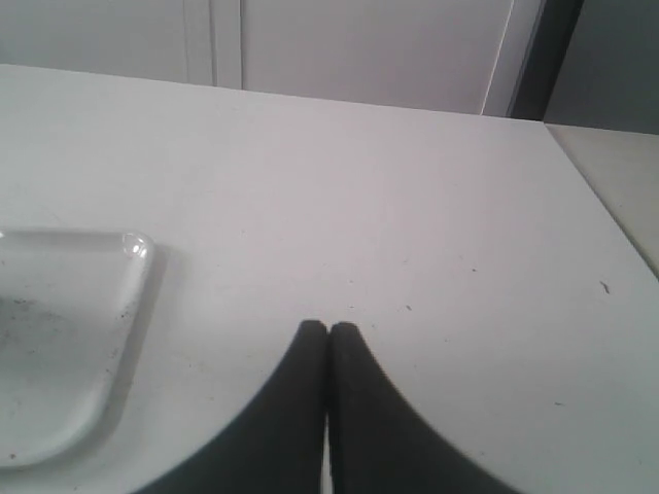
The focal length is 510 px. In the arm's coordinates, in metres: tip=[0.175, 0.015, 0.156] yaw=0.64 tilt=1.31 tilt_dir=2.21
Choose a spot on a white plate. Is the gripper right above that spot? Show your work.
White plate: at (72, 285)
Going straight down, the gripper lands: below the image
Offset right in the image: about -0.174 m
Offset up in the image: about 0.195 m
Image right, in the arm's axes = (cos(yaw), sin(yaw)) = (cos(0.64), sin(0.64)) = (0.802, 0.597)
Image up, in the arm's axes = (-sin(yaw), cos(yaw)) = (-0.597, 0.802)
Move = offset right * image right + offset up * image up = -0.174 * (0.802, 0.597) + 0.195 * (-0.597, 0.802) = (-0.256, 0.053) m
New position = tip + move = (0.175, 0.015) + (-0.256, 0.053) = (-0.081, 0.068) m
Length of the move = sqrt((-0.256)^2 + 0.053^2) = 0.261 m
Lined up (within 0.02 m)? 0.261 >= 0.02, so no
